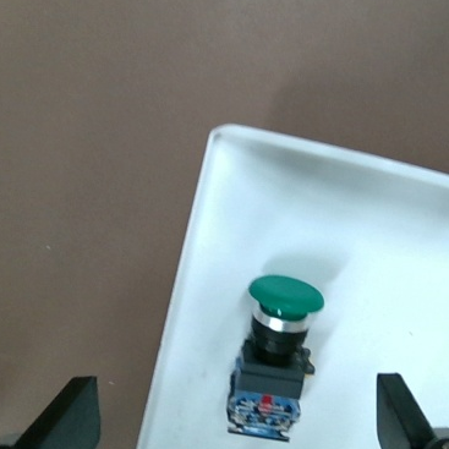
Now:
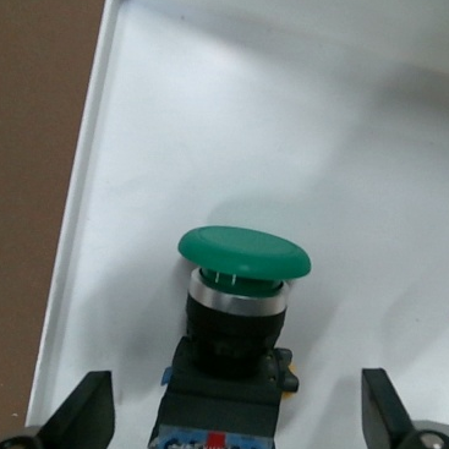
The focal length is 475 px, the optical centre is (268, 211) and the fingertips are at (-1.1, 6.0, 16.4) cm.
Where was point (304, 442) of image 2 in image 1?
[316, 401]
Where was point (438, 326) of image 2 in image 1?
[402, 337]
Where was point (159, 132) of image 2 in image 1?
[235, 216]
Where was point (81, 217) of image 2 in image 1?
[187, 267]
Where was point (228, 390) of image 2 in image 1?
[274, 372]
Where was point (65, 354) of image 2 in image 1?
[173, 348]
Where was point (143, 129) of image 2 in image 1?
[226, 214]
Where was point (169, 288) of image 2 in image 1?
[238, 308]
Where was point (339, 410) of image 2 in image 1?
[339, 382]
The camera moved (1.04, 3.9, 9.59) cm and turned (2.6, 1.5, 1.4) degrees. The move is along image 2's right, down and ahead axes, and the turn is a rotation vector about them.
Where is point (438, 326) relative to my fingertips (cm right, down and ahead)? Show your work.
Match in image 1: (402, 337)
Lens distortion: small
Without the rotation = (402, 337) rotated by (-2.6, -1.5, -1.4) degrees = (394, 356)
Shift in x = 394 - 438 = -44 px
Pixels from centre = 394 - 268 = 126 px
Depth = (focal length * move right - pixels from centre * move ahead) / shift = (475 * 1.04 - 126 * 9.59) / (-44) = (494 - 1208.34) / (-44) = -714.34 / (-44) = 16.2 cm
Right of the camera = (x - centre x) * depth / focal length = (438 - 268) * 16.2 / 475 = 5.8 cm
Down from the camera = (y - centre y) * depth / focal length = (326 - 211) * 16.2 / 475 = 3.9 cm
Offset = (right, down, depth) - fingertips = (5.8, 3.9, 16.2) - (-1.1, 6.0, 16.4) = (6.9, -2.1, -0.2) cm
Between the fingers? no
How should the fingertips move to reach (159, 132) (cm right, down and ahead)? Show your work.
Match in image 1: (235, 216)
Lens distortion: small
Without the rotation = (235, 216) rotated by (-2.6, -1.5, -1.4) degrees = (223, 239)
Shift in y = 239 - 132 = 107 px
Pixels from centre = 239 - 211 = 28 px
Depth = (focal length * move down - pixels from centre * move ahead) / shift = (475 * 3.9 - 28 * 9.59) / 107 = (1852.5 - 268.52) / 107 = 1583.98 / 107 = 14.8 cm
Right of the camera = (x - centre x) * depth / focal length = (159 - 268) * 14.8 / 475 = -3.4 cm
Down from the camera = (y - centre y) * depth / focal length = (132 - 211) * 14.8 / 475 = -2.5 cm
Offset = (right, down, depth) - fingertips = (-3.4, -2.5, 14.8) - (-1.1, 6.0, 16.4) = (-2.3, -8.5, -1.6) cm
Between the fingers? no
